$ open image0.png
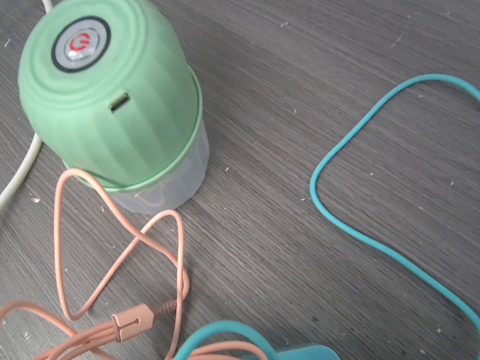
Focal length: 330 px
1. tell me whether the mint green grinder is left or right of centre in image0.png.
left
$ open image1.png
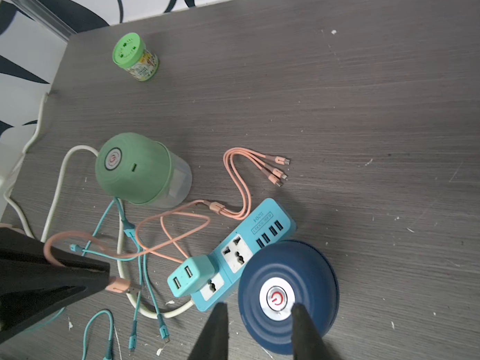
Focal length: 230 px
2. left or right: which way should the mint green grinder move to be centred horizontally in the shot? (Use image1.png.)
right
